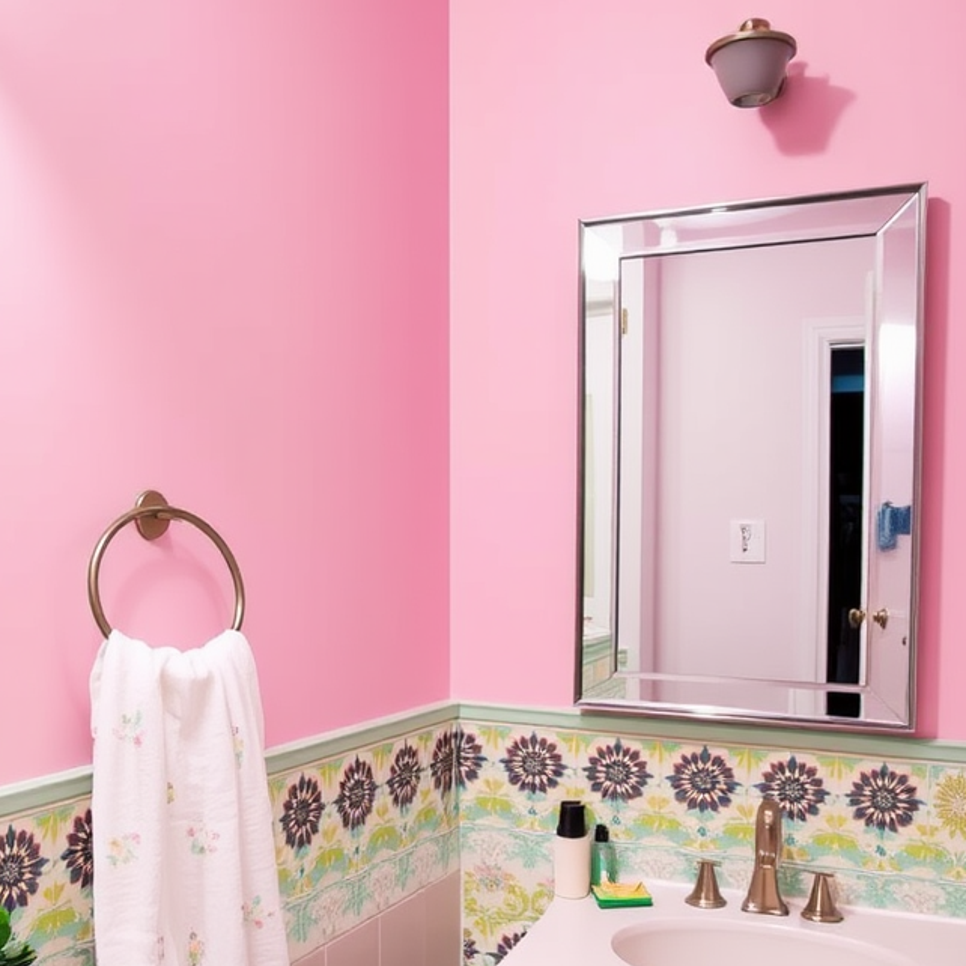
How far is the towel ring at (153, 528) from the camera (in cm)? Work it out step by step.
Opposite edges: (86, 574), (242, 574)
True size ≈ 17.8 cm
Size in the image = 242 - 86 = 156 px
Focal length ≈ 1190 px
Distance = focal length × true size / size in the image = 1190 × 17.8 / 156 = 135.8 cm
